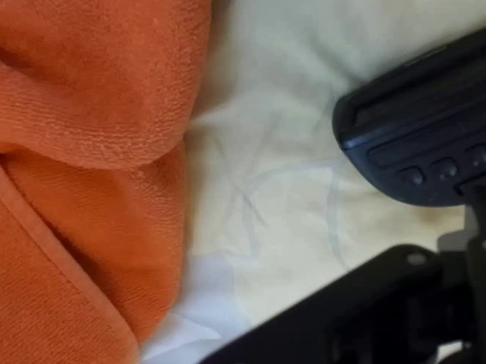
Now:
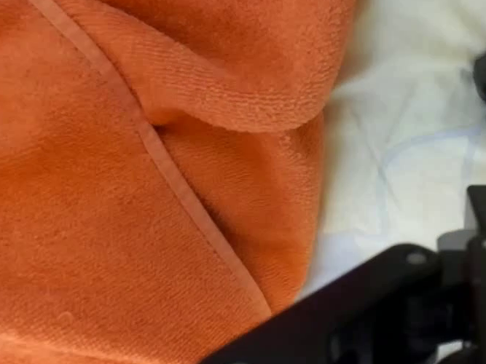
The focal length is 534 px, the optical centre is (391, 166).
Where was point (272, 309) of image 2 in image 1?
[137, 332]
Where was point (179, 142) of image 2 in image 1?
[25, 170]
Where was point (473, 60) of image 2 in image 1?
[335, 97]
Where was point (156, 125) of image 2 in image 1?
out of view
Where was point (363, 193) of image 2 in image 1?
[230, 217]
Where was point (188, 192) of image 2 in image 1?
[36, 223]
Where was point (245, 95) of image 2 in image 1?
[89, 133]
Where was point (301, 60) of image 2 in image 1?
[150, 97]
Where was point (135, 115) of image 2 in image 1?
out of view
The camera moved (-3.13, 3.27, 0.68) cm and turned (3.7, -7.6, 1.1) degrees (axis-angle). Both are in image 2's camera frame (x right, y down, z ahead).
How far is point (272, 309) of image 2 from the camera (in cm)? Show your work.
Same point in image 1: (137, 332)
Lens distortion: small
With the camera's turn undone = (137, 332) rotated by (-3.7, 7.6, -1.1) degrees = (218, 365)
Shift in y = 365 - 309 = 56 px
Pixels from centre = 365 - 166 = 199 px
Depth = (focal length · move down - pixels from centre · move ahead) / shift = (534 · 3.27 - 199 · 0.68) / 56 = (1746.18 - 135.32) / 56 = 1610.86 / 56 = 28.8 cm
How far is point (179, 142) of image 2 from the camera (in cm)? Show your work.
Same point in image 1: (25, 170)
Lens distortion: small
With the camera's turn undone = (25, 170) rotated by (-3.7, 7.6, -1.1) degrees = (121, 209)
Shift in y = 209 - 142 = 67 px
Pixels from centre = 209 - 166 = 43 px
Depth = (focal length · move down - pixels from centre · move ahead) / shift = (534 · 3.27 - 43 · 0.68) / 67 = (1746.18 - 29.24) / 67 = 1716.94 / 67 = 25.6 cm
